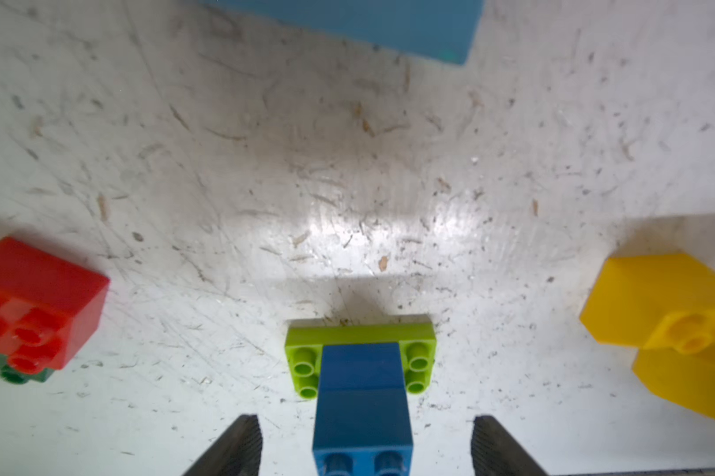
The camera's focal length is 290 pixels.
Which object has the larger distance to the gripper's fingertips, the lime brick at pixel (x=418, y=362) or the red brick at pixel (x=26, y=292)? The red brick
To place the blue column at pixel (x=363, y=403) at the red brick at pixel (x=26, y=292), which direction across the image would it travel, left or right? Left
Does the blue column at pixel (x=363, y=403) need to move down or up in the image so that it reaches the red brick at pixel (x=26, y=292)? Up
